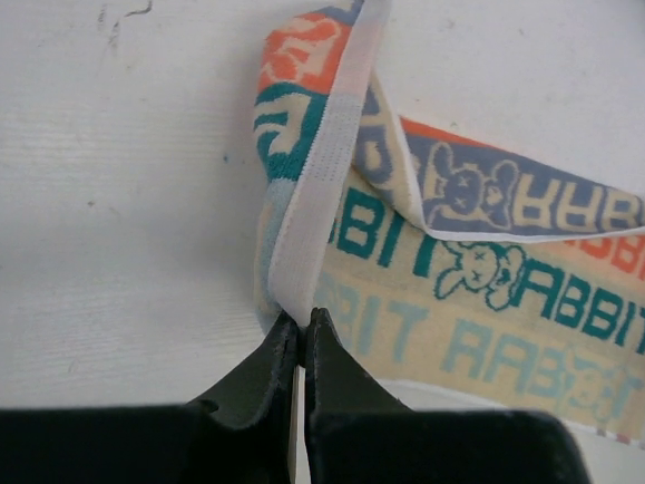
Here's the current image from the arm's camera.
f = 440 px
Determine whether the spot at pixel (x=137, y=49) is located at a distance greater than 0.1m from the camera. Yes.
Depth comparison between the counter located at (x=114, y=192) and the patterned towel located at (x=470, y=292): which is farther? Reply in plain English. The patterned towel is further.
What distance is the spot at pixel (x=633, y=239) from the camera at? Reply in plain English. 0.359m or so.
